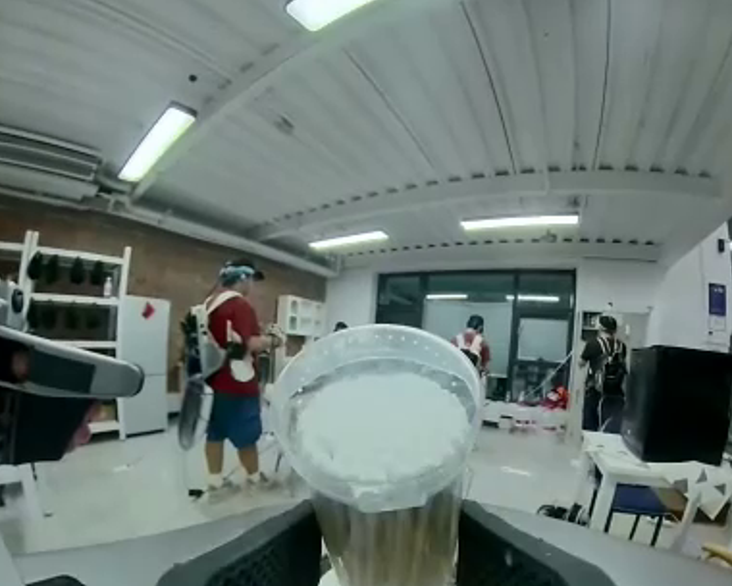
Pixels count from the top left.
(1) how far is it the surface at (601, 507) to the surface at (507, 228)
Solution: 3665 mm.
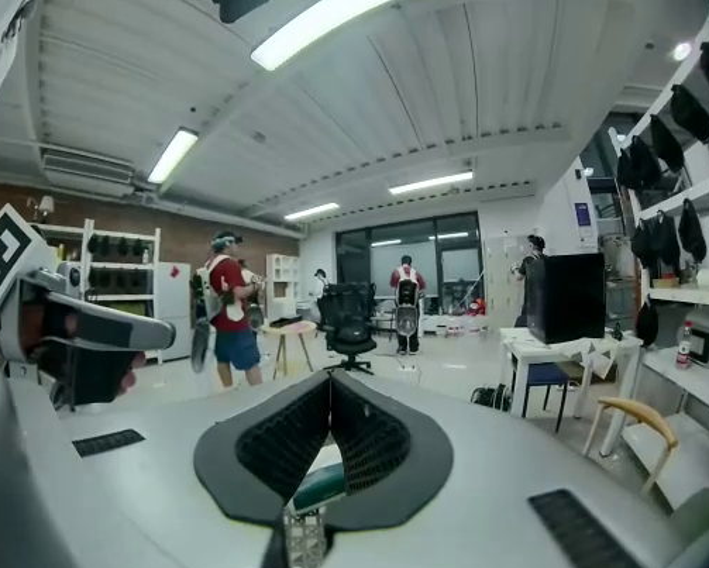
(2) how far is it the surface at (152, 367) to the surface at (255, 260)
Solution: 2938 mm.
